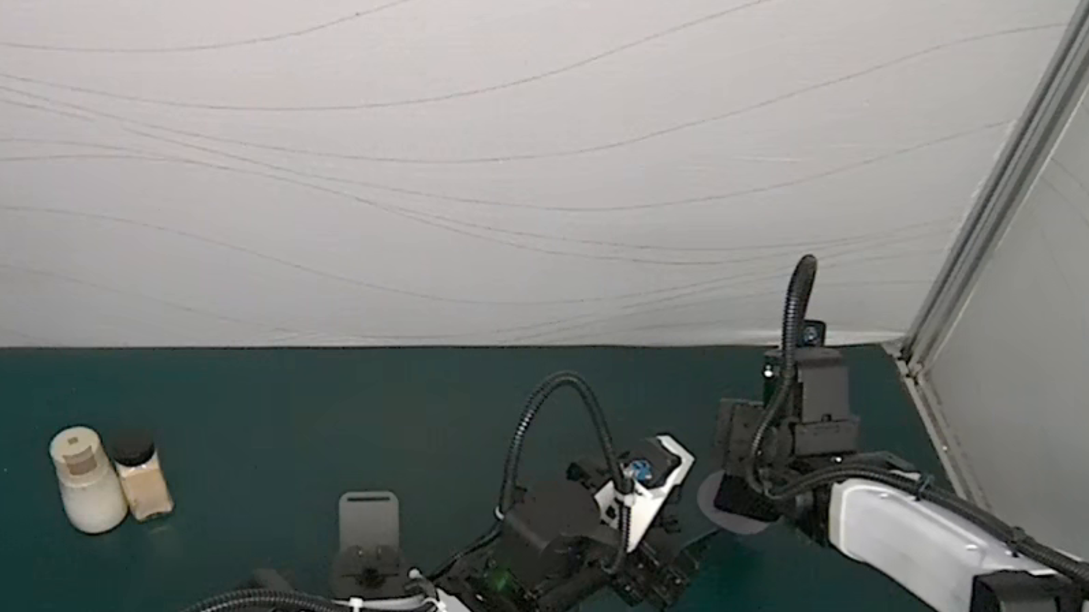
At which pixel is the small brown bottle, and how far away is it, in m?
(138, 463), 1.013 m
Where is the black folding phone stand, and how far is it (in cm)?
(536, 527), 72.1 cm
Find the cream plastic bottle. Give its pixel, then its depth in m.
(94, 500), 1.051 m
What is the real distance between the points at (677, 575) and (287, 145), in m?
0.595
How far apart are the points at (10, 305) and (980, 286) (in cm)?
117.0
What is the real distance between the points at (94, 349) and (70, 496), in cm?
28.7
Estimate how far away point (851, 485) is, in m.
0.692
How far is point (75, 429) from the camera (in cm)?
100.6
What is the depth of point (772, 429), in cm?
78.4
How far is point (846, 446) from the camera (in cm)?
78.7
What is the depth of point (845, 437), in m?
0.778
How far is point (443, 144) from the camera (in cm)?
103.5
